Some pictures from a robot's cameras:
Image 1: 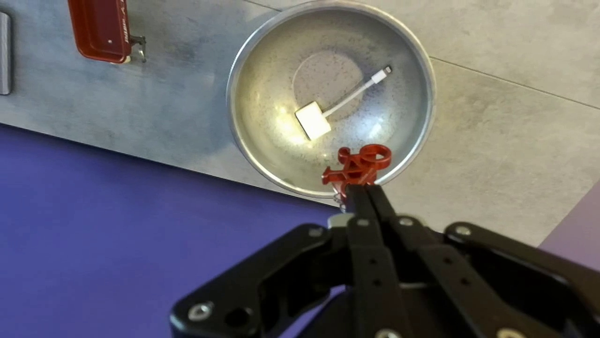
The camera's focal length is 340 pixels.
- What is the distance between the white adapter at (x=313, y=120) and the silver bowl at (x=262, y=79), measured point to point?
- approximately 78 mm
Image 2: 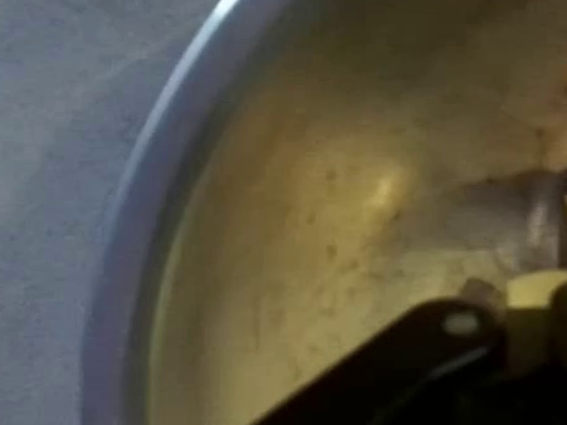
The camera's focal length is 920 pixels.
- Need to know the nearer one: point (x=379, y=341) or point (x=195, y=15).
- point (x=379, y=341)
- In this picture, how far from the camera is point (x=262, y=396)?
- approximately 158 mm
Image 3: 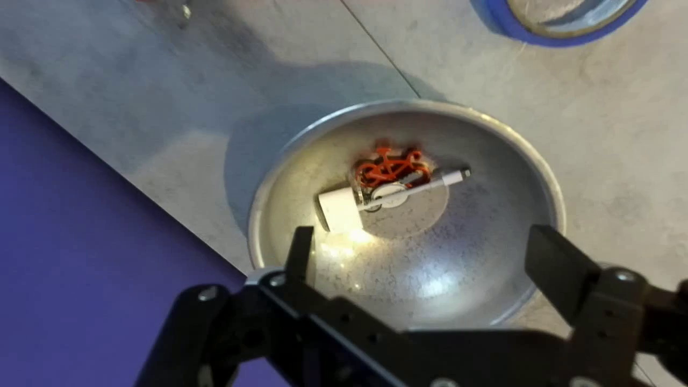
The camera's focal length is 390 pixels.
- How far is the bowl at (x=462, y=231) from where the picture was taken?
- approximately 312 mm
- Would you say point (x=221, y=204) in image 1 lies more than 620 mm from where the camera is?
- no
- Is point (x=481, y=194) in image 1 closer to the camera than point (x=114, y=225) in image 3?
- no
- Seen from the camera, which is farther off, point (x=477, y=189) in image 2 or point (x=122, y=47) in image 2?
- point (x=122, y=47) in image 2
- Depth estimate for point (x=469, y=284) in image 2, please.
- approximately 176 mm
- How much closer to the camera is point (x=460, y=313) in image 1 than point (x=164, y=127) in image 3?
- 228 mm
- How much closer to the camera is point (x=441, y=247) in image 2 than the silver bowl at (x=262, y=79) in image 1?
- 187 mm
